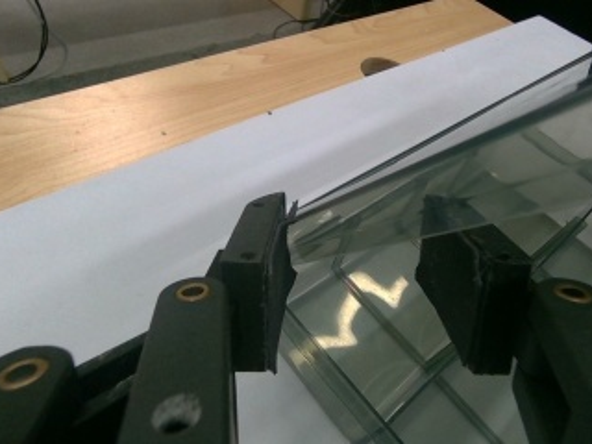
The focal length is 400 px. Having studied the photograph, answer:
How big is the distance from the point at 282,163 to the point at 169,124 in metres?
0.091

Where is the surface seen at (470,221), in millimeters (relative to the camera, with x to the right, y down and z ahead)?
(33, 0, 74)

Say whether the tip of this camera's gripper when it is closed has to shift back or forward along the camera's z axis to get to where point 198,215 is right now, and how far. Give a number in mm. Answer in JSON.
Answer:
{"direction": "forward", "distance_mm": 96}

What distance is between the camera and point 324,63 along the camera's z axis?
13.94 inches

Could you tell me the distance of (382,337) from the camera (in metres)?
0.179

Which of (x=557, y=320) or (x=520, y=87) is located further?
(x=520, y=87)

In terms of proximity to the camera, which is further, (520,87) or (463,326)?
(520,87)

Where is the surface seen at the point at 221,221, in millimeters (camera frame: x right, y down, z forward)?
(-38, 0, 207)

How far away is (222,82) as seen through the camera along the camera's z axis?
0.313 meters

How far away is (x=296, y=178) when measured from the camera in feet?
0.768

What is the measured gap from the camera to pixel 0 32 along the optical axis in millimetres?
1360

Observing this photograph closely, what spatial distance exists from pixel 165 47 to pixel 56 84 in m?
0.400

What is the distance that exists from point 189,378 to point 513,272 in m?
0.058

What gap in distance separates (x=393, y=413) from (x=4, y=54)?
160.9 centimetres

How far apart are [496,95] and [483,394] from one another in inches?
10.07

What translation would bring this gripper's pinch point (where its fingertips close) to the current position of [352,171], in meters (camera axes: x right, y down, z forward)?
(0.020, -0.033, 0.135)

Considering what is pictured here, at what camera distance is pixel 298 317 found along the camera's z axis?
0.179 meters

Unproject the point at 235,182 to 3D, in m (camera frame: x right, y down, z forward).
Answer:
(-0.033, -0.022, 0.225)

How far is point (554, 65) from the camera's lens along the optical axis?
378mm

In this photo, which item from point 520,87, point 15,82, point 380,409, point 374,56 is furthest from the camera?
point 15,82

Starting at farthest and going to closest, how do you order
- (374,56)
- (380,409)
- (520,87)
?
1. (374,56)
2. (520,87)
3. (380,409)

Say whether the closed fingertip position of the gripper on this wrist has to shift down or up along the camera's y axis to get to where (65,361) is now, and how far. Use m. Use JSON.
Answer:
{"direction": "down", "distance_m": 0.019}

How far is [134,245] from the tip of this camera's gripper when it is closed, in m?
0.121

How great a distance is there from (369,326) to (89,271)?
0.126 m

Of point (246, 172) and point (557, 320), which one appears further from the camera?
point (246, 172)

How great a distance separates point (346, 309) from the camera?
7.26 inches

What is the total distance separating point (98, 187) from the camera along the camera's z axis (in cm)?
20.7
